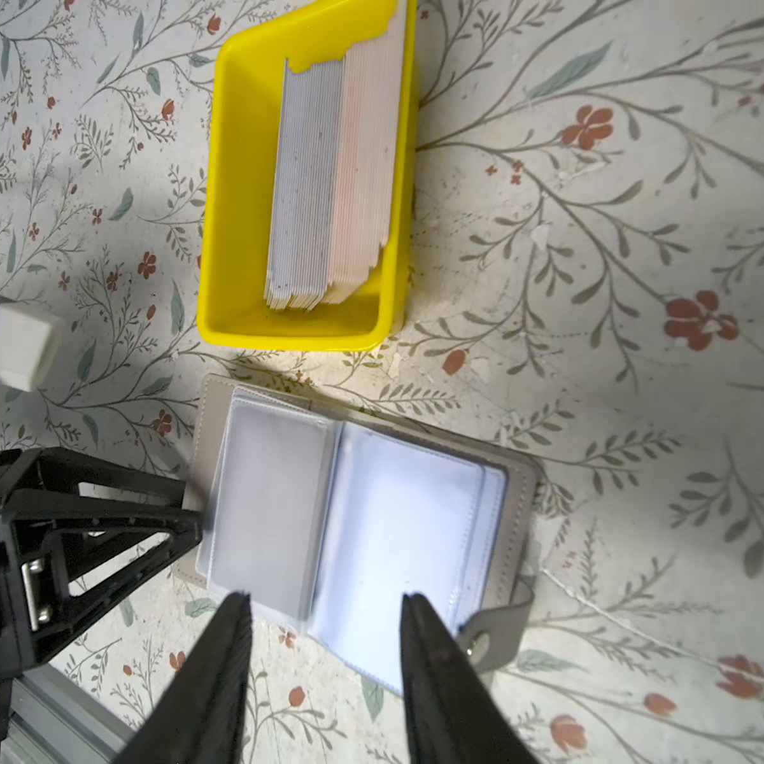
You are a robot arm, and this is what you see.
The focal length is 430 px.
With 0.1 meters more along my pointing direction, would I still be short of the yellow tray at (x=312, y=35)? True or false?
true
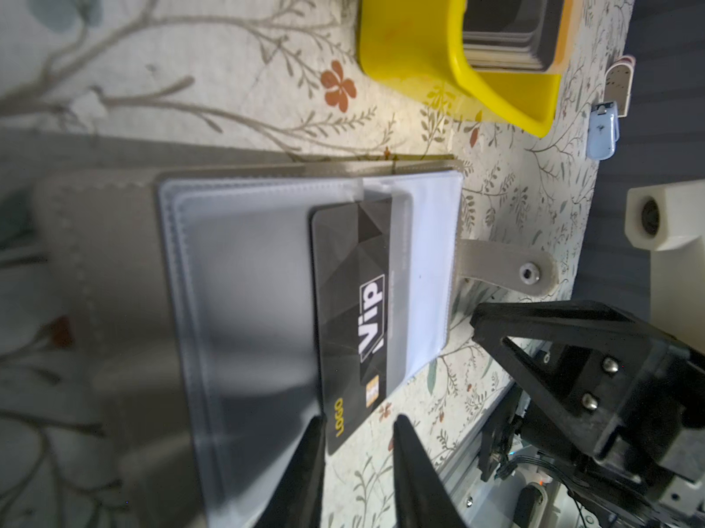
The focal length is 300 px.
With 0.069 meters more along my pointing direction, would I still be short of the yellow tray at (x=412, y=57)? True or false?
false
